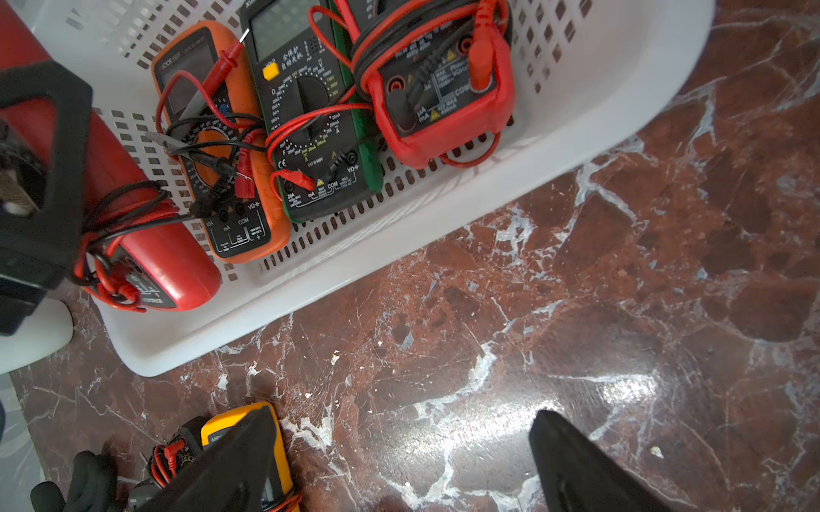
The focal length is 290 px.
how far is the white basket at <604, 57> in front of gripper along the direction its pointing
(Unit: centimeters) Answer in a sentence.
Projected onto the approach axis, the distance from the fingertips to the white basket at <604, 57> comes to 6 centimeters.
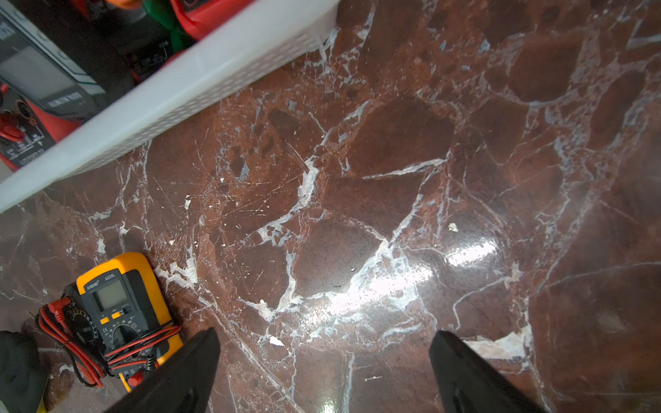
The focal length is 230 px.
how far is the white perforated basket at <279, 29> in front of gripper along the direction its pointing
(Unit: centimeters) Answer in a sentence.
Projected onto the approach axis, the distance from the fingertips to the white perforated basket at <279, 29> comes to 3 centimeters.
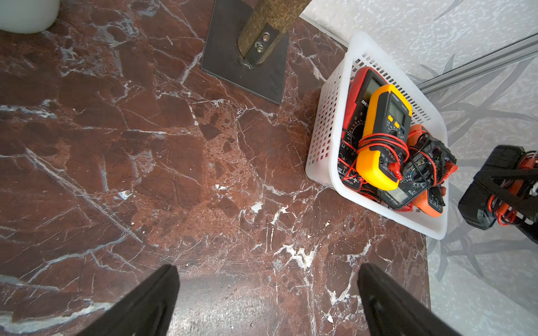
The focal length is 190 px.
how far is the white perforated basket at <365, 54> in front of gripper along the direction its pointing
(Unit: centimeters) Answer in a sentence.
Projected onto the approach axis, the distance from the fingertips to the white perforated basket at <365, 54> comes to 33 centimeters.
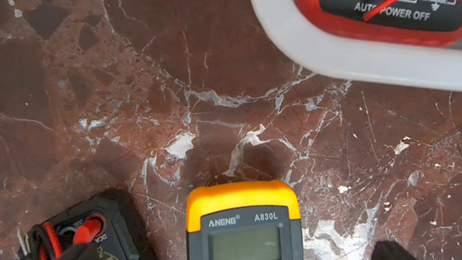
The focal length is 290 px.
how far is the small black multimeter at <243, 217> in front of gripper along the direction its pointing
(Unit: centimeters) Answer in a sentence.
Projected onto the approach axis, the distance from the fingertips to the small black multimeter at <243, 217> comes to 6 centimeters.
